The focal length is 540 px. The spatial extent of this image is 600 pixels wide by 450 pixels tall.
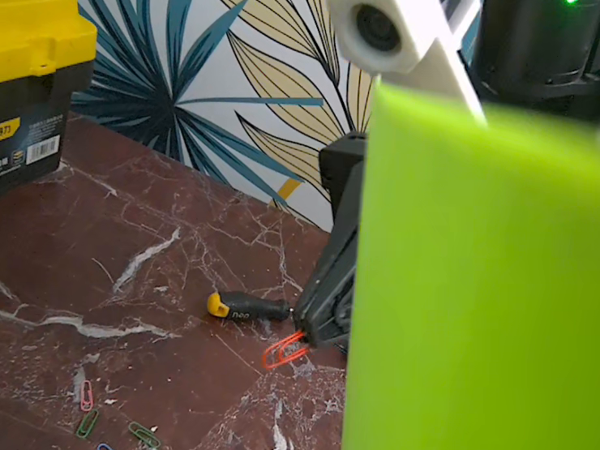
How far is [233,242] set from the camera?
25.87 inches

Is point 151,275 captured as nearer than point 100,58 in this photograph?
Yes

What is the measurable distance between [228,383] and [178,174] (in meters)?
0.31

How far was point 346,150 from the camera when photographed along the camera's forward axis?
0.857 ft

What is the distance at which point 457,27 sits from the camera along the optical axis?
207mm

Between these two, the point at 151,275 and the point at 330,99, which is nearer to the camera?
the point at 151,275

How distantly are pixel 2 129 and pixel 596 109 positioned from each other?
1.558 ft

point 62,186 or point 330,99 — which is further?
point 330,99

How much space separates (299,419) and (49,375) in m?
0.21

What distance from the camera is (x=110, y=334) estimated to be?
19.23 inches

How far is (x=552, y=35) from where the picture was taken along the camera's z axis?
0.26 meters

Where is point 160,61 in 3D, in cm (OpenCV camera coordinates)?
(-17.0, -18.6, 72.9)

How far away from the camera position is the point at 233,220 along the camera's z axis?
692 mm

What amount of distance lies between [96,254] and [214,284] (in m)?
0.12

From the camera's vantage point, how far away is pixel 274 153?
757mm

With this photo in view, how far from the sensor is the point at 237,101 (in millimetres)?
733

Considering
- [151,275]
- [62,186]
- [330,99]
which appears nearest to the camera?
[151,275]

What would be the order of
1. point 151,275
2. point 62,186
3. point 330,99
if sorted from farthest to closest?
point 330,99 → point 62,186 → point 151,275

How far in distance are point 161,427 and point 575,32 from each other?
14.99 inches

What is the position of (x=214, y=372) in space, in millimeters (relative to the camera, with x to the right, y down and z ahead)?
(-77, 129, 495)

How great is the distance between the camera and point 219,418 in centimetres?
46.1

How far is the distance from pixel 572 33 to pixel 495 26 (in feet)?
0.11

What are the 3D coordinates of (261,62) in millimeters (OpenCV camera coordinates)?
(-43, -181, 704)
